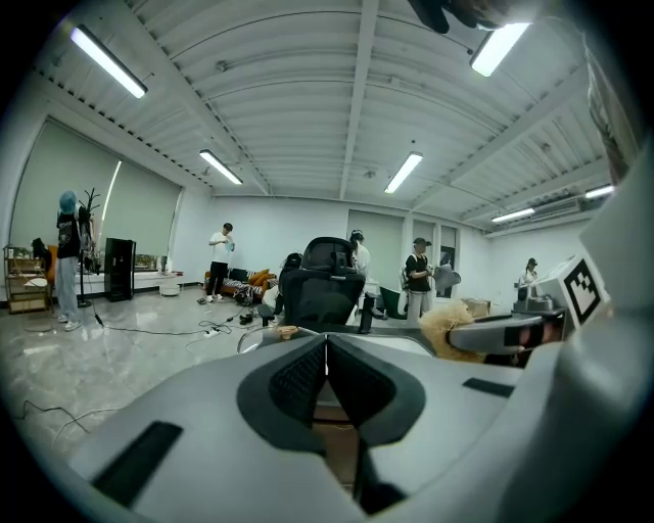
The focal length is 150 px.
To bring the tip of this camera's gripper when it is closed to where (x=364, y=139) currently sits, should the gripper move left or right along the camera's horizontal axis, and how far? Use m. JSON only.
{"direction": "right", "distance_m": 0.547}

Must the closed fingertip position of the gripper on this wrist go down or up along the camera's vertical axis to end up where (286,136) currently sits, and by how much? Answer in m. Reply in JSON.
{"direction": "up", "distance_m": 1.930}

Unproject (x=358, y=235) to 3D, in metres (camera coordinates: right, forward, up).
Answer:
(0.468, 2.203, 0.362)

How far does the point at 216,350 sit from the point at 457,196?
5064 mm

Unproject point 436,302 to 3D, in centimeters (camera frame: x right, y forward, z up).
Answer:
(317.3, 376.7, -123.0)

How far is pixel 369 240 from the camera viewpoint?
3.900 meters

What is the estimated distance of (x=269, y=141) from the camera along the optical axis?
6.647ft

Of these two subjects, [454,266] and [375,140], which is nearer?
[375,140]

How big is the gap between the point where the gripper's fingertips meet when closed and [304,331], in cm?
55.1

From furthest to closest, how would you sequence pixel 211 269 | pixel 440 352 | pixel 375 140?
pixel 211 269 → pixel 375 140 → pixel 440 352

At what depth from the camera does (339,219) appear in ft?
12.516

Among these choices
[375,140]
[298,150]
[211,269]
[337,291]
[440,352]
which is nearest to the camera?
[440,352]

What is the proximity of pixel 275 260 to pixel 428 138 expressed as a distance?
3880 mm

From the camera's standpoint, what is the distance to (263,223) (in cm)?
379.4

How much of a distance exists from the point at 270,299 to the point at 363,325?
8.624 feet

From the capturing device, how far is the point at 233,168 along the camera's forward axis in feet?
8.927

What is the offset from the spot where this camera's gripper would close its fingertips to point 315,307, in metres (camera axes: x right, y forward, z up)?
(-0.070, 0.737, -0.219)

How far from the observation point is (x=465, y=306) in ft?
0.450

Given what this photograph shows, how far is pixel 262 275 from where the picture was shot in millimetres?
3410

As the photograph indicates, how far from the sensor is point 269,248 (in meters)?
3.774

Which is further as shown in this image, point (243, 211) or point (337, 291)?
point (243, 211)

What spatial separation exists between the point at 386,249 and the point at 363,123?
3004 millimetres

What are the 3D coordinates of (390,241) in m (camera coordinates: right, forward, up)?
(1.734, 3.919, 0.498)

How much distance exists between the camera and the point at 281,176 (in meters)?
3.131

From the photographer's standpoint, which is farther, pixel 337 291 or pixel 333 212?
pixel 333 212

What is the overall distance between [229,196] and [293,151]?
269.8 cm

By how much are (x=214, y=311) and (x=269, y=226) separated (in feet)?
7.823
